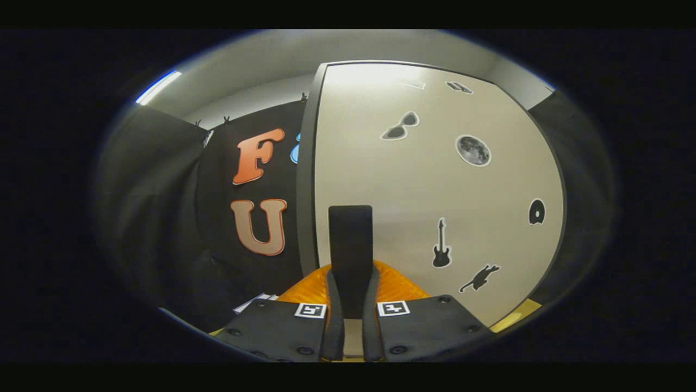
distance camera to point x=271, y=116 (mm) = 818
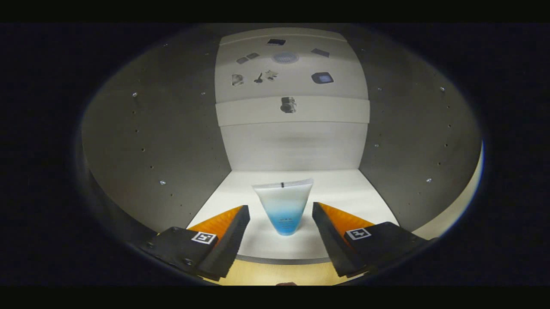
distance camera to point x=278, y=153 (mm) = 418
